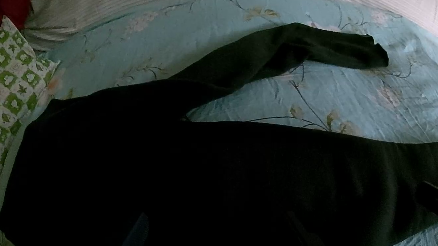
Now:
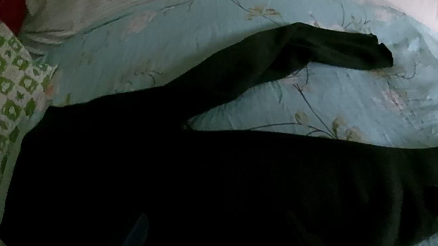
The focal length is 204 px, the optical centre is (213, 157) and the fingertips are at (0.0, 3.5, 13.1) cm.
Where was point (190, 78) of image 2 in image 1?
[189, 74]
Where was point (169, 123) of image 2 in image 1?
[169, 115]
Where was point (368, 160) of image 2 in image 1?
[363, 153]
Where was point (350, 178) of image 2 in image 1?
[344, 169]
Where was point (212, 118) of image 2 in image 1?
[210, 111]
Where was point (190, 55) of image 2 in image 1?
[190, 53]
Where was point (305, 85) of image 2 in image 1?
[301, 82]
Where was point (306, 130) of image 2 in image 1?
[300, 123]
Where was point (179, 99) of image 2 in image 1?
[179, 92]
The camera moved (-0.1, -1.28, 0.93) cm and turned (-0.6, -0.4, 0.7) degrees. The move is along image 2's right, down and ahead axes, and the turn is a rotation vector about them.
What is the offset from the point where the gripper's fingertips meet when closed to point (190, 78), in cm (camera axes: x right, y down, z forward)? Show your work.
In image 1: (189, 74)
Lens distortion: small
With the camera's turn undone = (189, 74) rotated by (0.6, 0.4, -0.7) degrees = (189, 72)
Shift in y = 72 − 78 = -6 px, too small to triangulate
Estimated depth ≈ 24.2 cm
Right of the camera ≈ -2.9 cm
Down from the camera ≈ -9.9 cm
From the fingertips = (right, down, depth) − fingertips = (-2.9, -9.9, 24.2) − (0.0, 3.5, 13.1) = (-2.9, -13.4, 11.1) cm
Would the fingertips close on that exact spot? no
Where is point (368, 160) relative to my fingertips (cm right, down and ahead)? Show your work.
In image 1: (363, 153)
Lens distortion: too large to triangulate
Estimated depth ≈ 17.6 cm
Right of the camera ≈ 17.0 cm
Down from the camera ≈ 0.3 cm
From the fingertips = (right, down, depth) − fingertips = (17.0, 0.3, 17.6) − (0.0, 3.5, 13.1) = (17.0, -3.2, 4.5) cm
Would the fingertips close on that exact spot? no
